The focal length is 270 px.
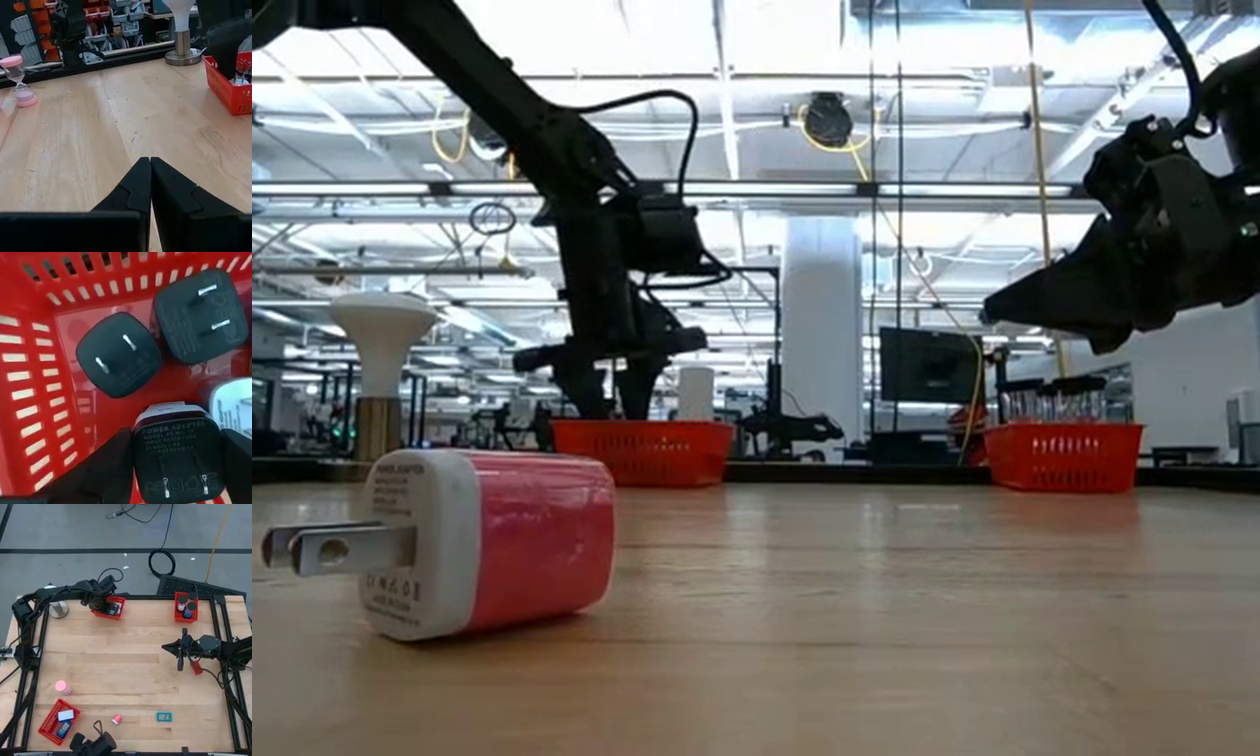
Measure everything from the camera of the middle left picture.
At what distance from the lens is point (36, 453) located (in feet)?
0.352

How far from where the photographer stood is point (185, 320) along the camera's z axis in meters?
0.100

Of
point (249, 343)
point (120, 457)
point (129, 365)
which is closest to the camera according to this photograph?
point (120, 457)

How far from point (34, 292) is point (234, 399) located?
9.2cm

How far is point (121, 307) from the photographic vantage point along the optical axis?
0.461 ft

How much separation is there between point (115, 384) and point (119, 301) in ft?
0.167

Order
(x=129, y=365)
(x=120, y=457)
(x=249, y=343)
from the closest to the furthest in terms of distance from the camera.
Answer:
1. (x=120, y=457)
2. (x=129, y=365)
3. (x=249, y=343)

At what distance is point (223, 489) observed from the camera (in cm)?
9.1

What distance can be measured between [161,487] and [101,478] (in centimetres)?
3.5

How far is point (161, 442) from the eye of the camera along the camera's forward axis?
0.093 metres

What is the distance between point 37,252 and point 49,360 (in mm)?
53

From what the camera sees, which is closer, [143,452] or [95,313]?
[143,452]

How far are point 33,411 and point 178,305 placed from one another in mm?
71

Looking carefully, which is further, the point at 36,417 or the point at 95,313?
the point at 95,313

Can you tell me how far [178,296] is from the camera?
0.100m

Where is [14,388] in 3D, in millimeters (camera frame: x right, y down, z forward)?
(-40, 4, 102)

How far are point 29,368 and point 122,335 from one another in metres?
0.041

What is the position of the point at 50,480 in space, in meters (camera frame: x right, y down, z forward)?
(-0.030, 0.041, 0.111)

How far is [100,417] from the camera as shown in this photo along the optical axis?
0.144m

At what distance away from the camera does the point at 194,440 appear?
9.2 cm

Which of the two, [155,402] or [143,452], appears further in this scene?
[155,402]

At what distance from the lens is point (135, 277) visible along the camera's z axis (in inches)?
4.75

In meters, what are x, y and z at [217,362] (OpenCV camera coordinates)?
(0.047, -0.008, 0.137)
